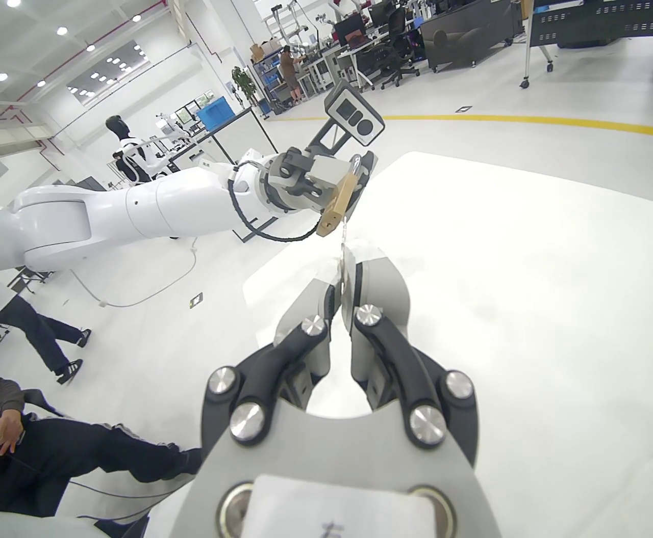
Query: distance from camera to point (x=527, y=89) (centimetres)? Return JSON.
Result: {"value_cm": 200.1}
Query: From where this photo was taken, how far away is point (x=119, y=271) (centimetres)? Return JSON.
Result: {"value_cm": 338.0}
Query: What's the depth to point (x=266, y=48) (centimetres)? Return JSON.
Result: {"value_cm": 491.0}
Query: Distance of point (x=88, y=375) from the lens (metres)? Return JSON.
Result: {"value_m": 1.986}
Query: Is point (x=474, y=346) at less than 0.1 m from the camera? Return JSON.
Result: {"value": false}
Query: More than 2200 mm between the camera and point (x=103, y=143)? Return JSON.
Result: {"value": true}
